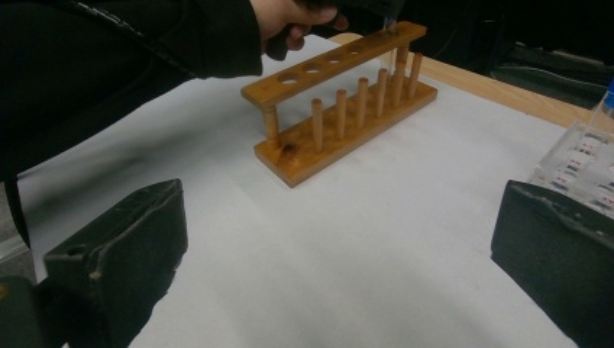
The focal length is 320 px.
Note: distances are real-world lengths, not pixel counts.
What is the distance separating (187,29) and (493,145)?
1.062ft

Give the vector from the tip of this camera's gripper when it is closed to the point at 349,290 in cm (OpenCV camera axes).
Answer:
(2.3, 8.0, 12.0)

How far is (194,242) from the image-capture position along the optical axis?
0.272m

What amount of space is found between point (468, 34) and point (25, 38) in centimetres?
162.0

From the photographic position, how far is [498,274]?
0.233 metres

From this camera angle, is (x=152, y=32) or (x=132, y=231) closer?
(x=132, y=231)

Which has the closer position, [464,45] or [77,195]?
[77,195]

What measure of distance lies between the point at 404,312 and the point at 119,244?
0.678ft

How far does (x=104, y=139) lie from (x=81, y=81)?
182 millimetres

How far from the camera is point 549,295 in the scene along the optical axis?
2.82 inches

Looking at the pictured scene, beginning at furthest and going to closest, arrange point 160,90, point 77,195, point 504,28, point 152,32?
point 504,28, point 77,195, point 160,90, point 152,32

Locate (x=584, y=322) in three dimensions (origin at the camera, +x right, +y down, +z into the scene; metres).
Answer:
(0.058, 0.031, 0.065)

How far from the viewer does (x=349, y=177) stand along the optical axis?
1.047ft

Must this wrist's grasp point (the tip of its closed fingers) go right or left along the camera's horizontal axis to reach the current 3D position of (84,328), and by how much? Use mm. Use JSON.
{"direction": "left", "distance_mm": 49}

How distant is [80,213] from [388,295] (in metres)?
0.296

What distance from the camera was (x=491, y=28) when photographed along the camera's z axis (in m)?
1.444

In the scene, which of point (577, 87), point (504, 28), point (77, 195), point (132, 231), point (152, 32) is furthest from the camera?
point (577, 87)

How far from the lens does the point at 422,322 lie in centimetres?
21.2

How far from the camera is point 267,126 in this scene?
312mm

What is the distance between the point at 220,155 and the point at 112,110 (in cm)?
11.9

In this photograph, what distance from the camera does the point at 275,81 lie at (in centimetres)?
29.4

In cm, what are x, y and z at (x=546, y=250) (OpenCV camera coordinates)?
(5.5, 1.8, 7.1)

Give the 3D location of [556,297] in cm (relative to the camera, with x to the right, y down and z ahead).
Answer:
(5.6, 2.8, 7.0)

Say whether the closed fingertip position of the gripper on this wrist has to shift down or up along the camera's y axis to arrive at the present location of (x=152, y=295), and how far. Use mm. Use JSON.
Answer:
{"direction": "down", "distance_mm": 21}

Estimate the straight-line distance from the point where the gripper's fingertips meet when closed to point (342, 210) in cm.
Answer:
18.0

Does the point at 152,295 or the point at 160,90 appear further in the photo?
the point at 160,90

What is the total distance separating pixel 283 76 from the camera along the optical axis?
1.002 ft
